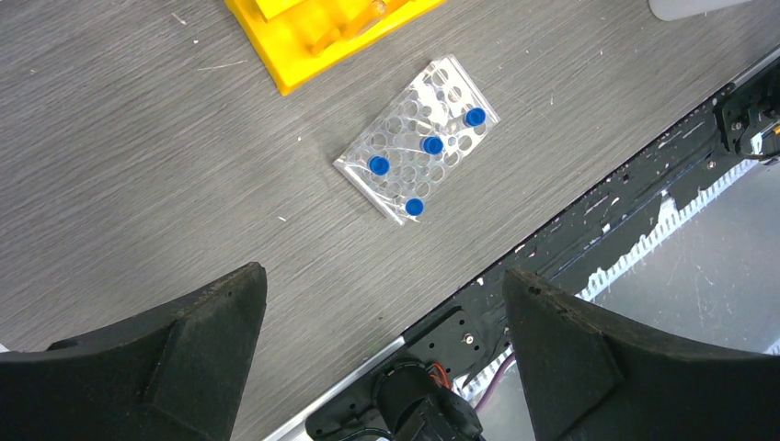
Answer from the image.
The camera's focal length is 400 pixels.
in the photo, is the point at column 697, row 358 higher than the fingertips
no
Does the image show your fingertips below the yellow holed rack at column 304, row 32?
yes
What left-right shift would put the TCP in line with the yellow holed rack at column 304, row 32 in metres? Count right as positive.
-0.062
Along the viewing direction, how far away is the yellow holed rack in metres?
0.303
